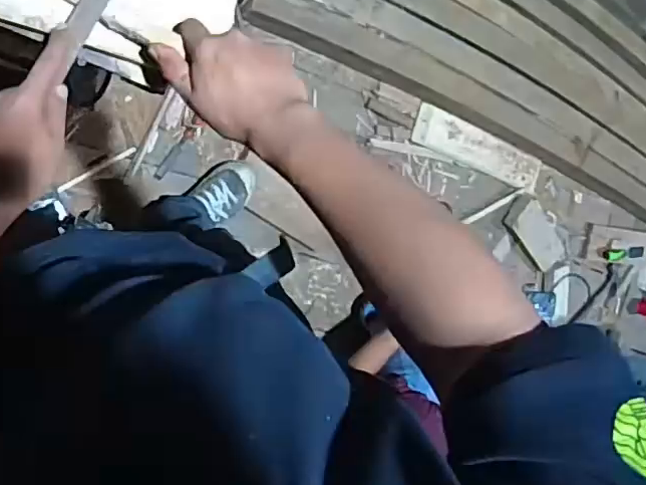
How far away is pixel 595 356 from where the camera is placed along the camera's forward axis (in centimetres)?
29.1

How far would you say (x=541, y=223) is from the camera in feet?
5.943

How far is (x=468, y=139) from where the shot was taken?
5.394ft

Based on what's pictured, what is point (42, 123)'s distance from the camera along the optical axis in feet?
1.336

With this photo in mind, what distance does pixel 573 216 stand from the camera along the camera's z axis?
1888 mm

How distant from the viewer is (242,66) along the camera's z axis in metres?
0.459
